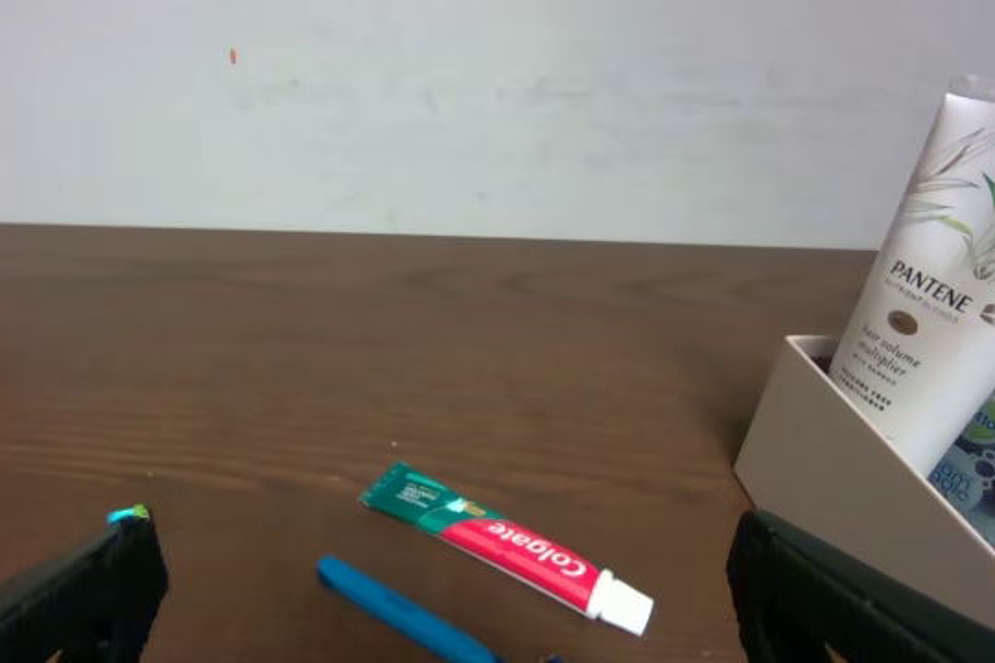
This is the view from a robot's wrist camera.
<question>If the image is covered over from the bottom upward, is the tube at (938, 277) hidden before the razor at (398, 614)?</question>
<answer>no</answer>
<question>Suppose the razor at (398, 614) and the tube at (938, 277) swapped spots. In the image, which side of the tube at (938, 277) would the razor at (398, 614) then be on: left or right?</question>
<answer>right</answer>
<question>To crop the tube at (938, 277) out of this picture while leaving the razor at (398, 614) in, which edge, right or left, should the crop come from?</question>
<answer>right</answer>
